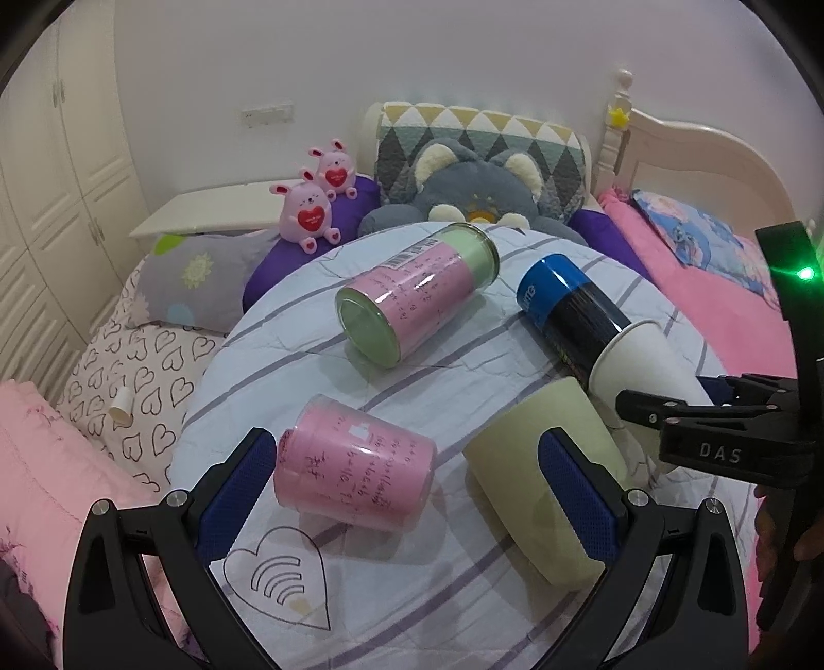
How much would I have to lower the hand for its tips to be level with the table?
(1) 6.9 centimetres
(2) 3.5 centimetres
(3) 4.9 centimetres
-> (1) 6.9 centimetres
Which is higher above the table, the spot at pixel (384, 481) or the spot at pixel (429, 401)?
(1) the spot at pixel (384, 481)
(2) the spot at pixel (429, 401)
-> (1) the spot at pixel (384, 481)
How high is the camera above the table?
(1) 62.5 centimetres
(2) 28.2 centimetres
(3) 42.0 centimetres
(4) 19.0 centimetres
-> (4) 19.0 centimetres
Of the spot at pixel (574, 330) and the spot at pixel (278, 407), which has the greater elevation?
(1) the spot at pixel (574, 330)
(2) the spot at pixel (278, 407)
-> (1) the spot at pixel (574, 330)
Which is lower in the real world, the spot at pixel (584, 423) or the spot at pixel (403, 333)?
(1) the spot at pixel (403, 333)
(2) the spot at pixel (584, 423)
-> (1) the spot at pixel (403, 333)
